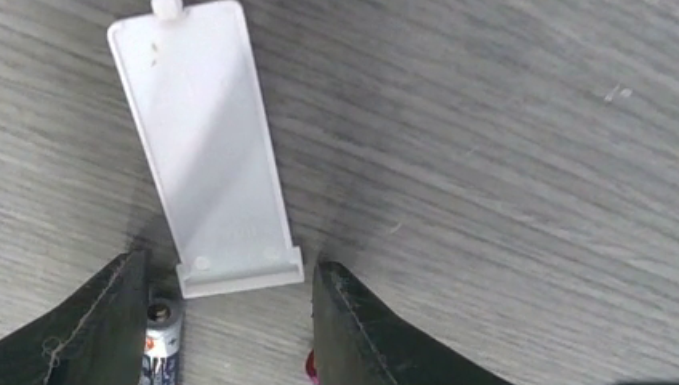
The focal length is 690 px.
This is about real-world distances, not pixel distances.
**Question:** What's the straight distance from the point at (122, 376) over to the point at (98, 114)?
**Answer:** Between the point at (122, 376) and the point at (98, 114), the distance is 5cm.

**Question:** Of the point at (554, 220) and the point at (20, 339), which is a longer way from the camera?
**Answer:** Between the point at (554, 220) and the point at (20, 339), the more distant from the lens is the point at (554, 220).

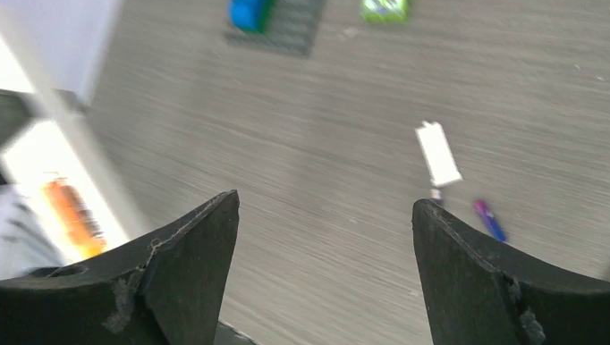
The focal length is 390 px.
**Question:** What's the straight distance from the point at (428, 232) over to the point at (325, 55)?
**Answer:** Between the point at (428, 232) and the point at (325, 55), the distance is 37cm.

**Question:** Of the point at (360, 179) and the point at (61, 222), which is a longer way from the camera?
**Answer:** Between the point at (360, 179) and the point at (61, 222), the more distant from the lens is the point at (360, 179).

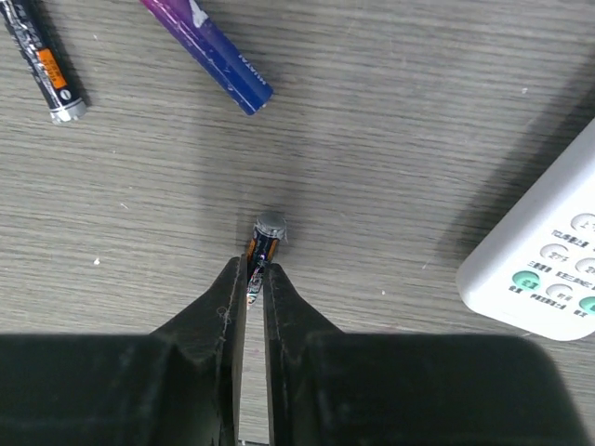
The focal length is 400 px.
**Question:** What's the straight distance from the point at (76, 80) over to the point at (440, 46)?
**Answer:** Between the point at (76, 80) and the point at (440, 46), the distance is 11cm.

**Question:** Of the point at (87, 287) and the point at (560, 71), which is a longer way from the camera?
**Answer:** Between the point at (87, 287) and the point at (560, 71), the more distant from the lens is the point at (87, 287).

